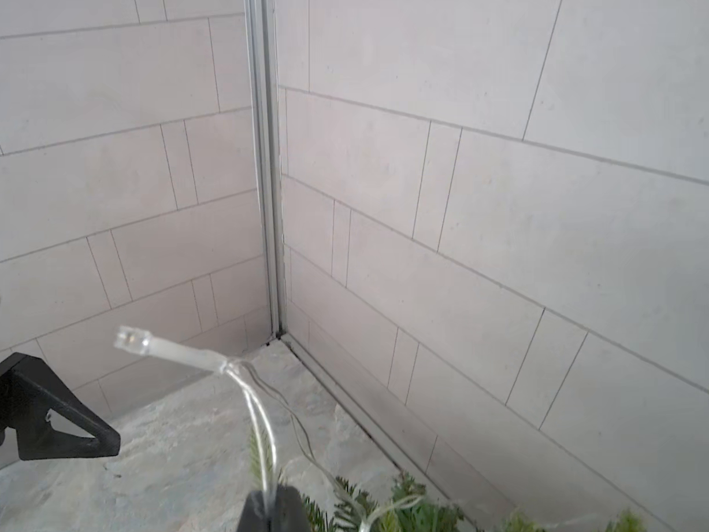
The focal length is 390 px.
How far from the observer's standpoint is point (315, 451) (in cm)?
61.9

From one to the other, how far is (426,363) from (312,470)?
237mm

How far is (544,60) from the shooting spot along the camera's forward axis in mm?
344

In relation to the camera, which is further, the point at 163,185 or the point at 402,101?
the point at 163,185

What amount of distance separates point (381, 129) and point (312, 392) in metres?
0.451

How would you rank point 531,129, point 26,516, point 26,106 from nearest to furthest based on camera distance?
point 531,129
point 26,106
point 26,516

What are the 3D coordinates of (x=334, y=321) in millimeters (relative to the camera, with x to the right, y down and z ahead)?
(-42, 95, 711)

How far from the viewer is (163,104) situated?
1.771 feet

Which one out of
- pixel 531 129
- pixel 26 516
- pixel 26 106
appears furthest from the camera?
pixel 26 516

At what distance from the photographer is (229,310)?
76.7 cm

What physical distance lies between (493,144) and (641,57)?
4.38 inches

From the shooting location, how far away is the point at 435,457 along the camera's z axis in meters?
0.609

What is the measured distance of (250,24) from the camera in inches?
22.64

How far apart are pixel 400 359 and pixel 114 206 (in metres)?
0.490

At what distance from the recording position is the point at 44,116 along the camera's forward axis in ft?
1.461

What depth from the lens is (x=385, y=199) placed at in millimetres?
518

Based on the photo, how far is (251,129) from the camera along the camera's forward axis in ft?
2.125

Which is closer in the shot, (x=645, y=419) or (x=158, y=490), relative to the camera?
(x=645, y=419)

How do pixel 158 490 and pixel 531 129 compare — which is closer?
pixel 531 129

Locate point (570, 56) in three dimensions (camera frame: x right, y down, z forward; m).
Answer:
(0.152, -0.143, 0.331)

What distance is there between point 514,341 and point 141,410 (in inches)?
23.90

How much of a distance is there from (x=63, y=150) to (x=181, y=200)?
18.5 cm

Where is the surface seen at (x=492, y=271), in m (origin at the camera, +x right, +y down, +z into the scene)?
(0.135, 0.007, 0.438)
